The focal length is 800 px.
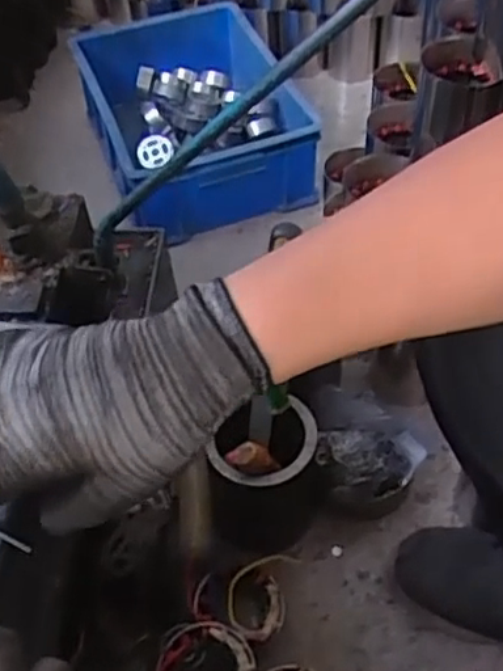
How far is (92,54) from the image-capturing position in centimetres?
142.5

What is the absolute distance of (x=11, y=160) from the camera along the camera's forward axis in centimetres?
146.6

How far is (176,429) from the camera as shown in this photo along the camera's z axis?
0.397m

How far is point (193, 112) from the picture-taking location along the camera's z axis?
1203 mm

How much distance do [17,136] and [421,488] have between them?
100.4cm

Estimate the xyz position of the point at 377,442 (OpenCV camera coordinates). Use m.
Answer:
(0.139, 0.117, 0.879)

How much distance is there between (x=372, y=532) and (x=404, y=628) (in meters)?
0.112

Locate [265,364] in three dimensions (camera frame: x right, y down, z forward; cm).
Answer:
(0.7, 1.5, 40.1)

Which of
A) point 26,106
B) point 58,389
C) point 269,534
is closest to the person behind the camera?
point 58,389

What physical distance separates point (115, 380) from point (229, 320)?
0.063m

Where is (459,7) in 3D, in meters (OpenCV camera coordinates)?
(0.232, -0.367, 0.877)

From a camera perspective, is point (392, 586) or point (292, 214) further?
point (292, 214)

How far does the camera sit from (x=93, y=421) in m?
0.386

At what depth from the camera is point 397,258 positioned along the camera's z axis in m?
0.393

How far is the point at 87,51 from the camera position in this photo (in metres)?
1.416

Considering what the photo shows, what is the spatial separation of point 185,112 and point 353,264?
2.882 feet

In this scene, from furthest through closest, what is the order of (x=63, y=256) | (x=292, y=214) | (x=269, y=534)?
(x=292, y=214) → (x=269, y=534) → (x=63, y=256)

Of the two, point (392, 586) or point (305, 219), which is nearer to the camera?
point (392, 586)

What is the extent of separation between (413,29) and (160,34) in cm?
44.1

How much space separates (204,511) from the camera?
832mm

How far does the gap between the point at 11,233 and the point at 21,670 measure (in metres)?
0.443

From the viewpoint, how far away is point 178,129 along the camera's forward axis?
47.38 inches

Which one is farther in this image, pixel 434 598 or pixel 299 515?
pixel 299 515
